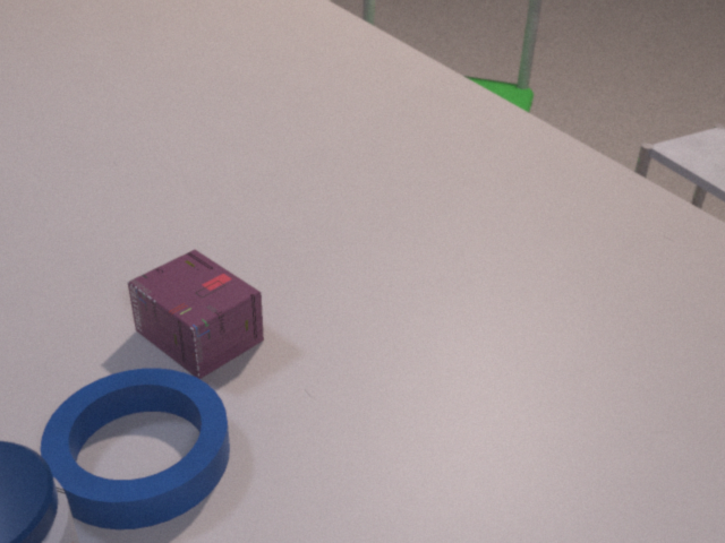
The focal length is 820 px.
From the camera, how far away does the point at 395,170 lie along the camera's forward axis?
0.809 m

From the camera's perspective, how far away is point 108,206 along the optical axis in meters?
0.739

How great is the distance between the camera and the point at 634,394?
22.18 inches

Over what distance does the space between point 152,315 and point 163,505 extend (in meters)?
0.152

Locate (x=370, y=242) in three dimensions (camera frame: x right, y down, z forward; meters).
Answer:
(0.007, -0.025, 0.705)

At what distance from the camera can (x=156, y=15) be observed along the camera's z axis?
1.140 metres

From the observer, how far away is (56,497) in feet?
1.208

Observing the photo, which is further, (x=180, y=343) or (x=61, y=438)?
(x=180, y=343)

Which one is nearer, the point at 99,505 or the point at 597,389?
the point at 99,505

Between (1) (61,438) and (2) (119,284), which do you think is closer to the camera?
(1) (61,438)

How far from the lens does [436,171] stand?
81.0 cm

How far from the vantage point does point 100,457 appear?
50.7cm

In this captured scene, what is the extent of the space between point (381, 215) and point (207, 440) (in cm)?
31.3

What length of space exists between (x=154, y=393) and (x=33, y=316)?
0.145 metres

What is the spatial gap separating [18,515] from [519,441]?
30.1 centimetres

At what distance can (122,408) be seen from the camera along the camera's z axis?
1.744 feet

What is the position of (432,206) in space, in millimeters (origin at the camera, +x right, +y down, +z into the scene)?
(64, -60, 756)
